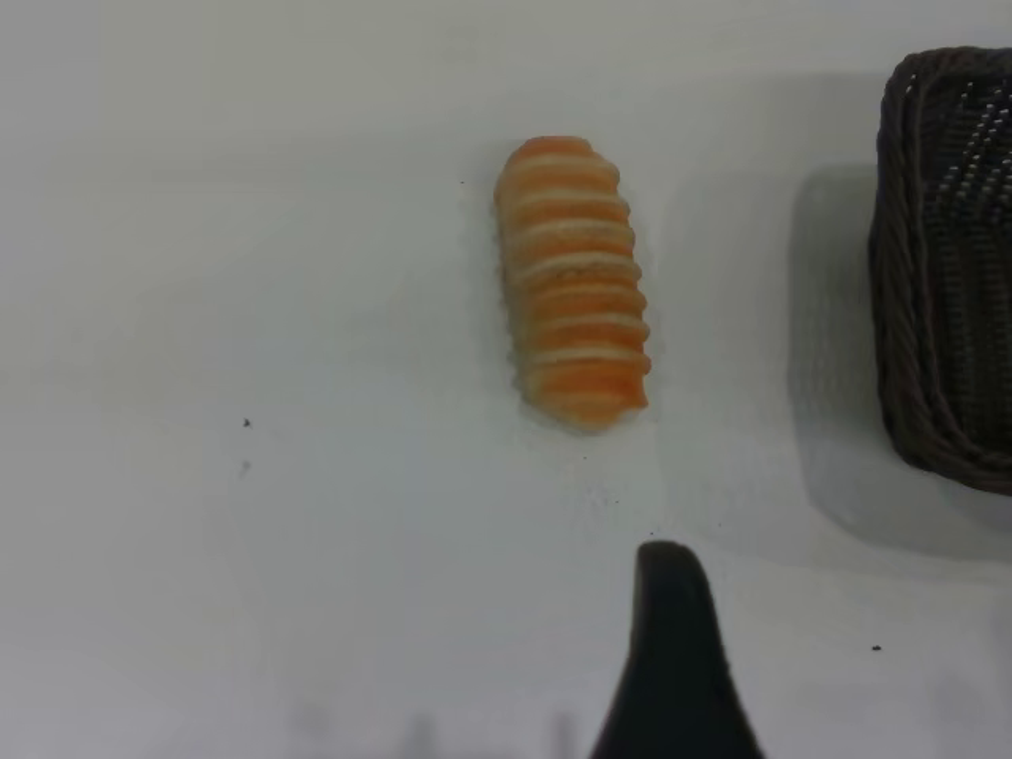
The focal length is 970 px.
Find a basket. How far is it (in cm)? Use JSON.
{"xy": [940, 249], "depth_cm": 48.3}
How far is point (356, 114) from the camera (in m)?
0.508
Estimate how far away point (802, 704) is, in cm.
41.5
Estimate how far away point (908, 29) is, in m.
0.545
